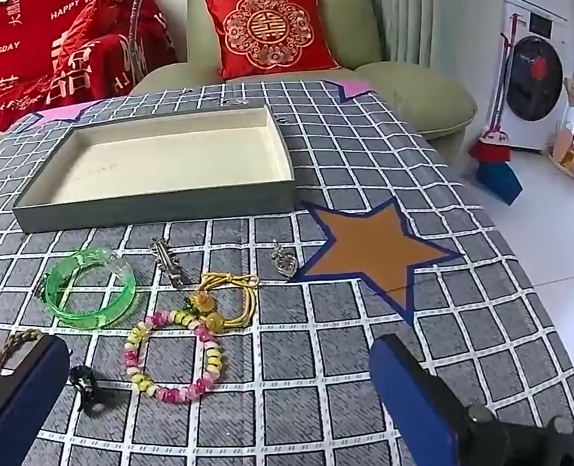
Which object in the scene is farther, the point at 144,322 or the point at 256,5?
the point at 256,5

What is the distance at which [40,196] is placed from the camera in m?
0.337

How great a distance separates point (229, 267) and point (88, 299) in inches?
4.69

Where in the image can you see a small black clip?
[88,387]

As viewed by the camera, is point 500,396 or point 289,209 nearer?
point 500,396

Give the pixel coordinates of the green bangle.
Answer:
(91, 291)

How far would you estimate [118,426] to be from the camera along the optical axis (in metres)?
0.174

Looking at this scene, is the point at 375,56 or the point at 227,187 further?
the point at 375,56

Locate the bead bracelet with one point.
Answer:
[175,355]

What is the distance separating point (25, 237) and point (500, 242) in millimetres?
494

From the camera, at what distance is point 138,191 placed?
35.9 centimetres

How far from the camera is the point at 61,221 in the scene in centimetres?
30.2

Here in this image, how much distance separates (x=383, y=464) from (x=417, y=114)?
860mm

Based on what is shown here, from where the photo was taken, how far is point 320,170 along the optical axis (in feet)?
1.328

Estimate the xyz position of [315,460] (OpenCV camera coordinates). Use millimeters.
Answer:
(22, 127, 171)

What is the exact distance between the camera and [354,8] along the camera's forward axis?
1.211 meters

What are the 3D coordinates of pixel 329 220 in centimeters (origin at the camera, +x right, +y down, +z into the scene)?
(4.0, -1.1, 33.4)

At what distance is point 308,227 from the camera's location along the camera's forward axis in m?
0.326

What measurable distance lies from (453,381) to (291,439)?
116 millimetres

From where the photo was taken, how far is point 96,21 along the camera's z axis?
98.0 cm
